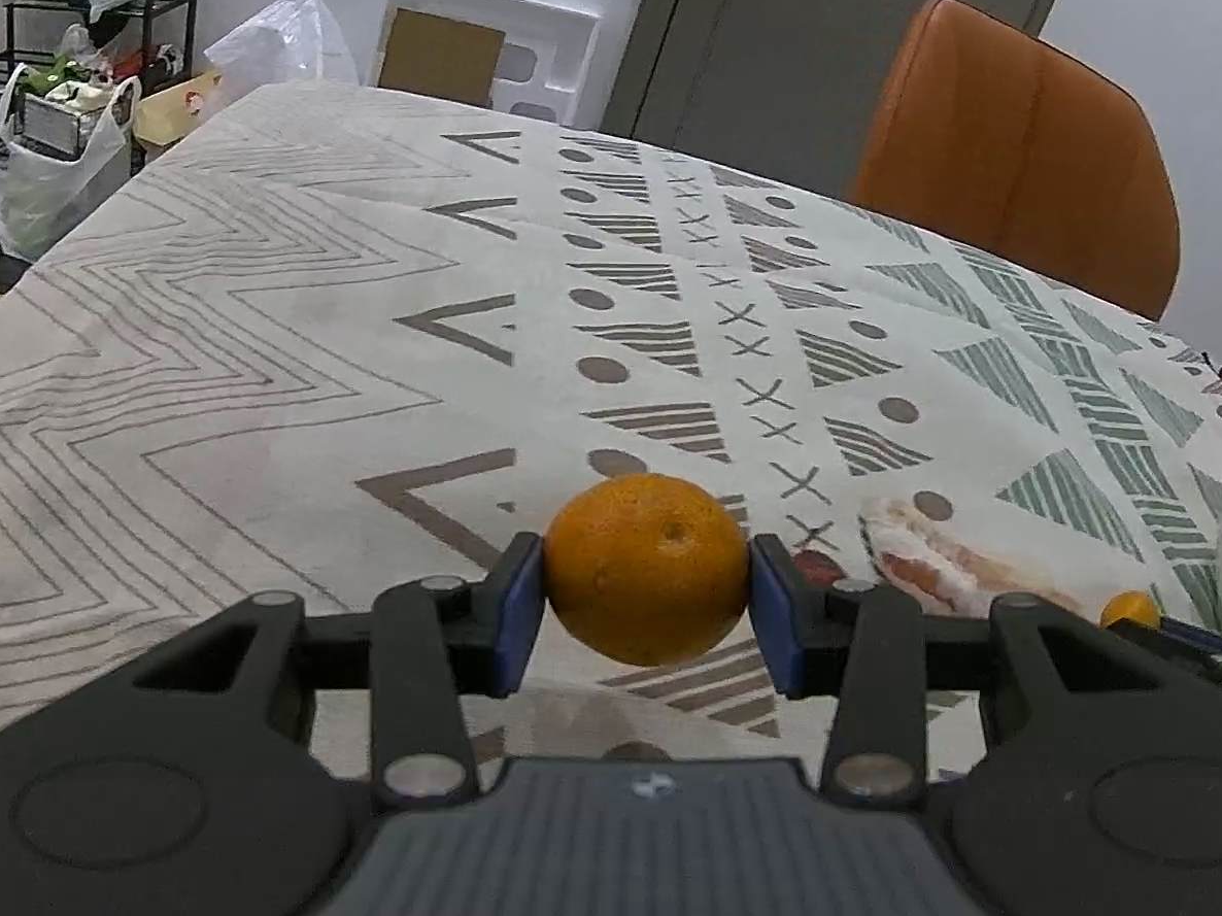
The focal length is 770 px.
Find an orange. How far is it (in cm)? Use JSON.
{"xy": [646, 569], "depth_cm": 12.4}
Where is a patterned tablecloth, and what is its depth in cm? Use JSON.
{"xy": [247, 342], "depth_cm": 21.6}
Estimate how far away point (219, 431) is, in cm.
18.5
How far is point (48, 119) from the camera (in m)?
1.052
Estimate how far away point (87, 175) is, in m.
1.105
